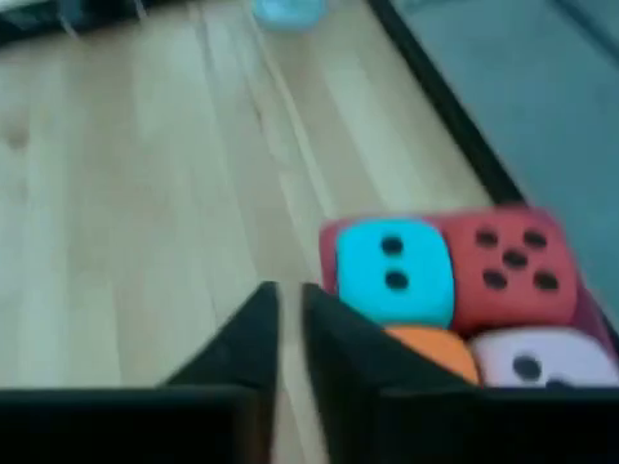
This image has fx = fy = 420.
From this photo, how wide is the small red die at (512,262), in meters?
0.079 m

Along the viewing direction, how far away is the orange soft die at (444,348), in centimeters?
26.4 cm

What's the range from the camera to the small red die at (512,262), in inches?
11.4 in

